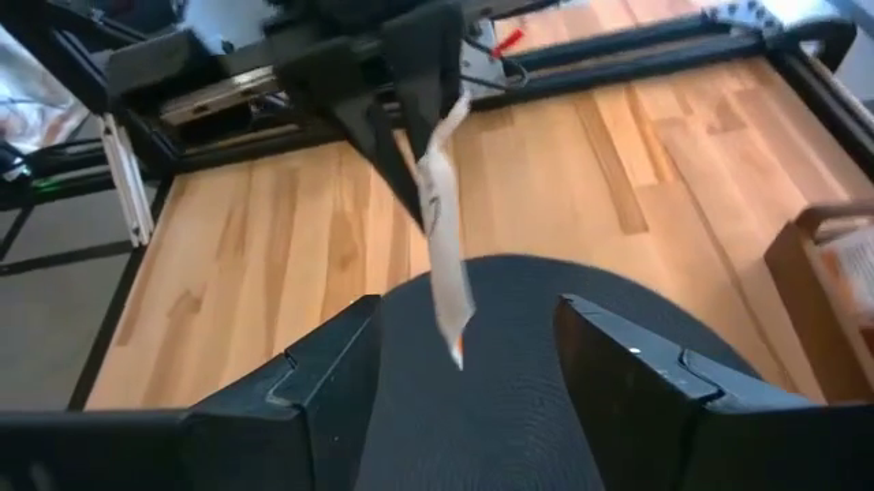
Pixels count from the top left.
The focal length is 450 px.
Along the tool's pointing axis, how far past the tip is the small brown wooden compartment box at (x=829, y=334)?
153 mm from the fingertips.
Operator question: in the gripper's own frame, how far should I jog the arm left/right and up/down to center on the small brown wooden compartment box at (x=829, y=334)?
Go 246 mm to the right and 101 mm down.
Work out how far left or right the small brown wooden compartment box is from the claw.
246 mm to the right.
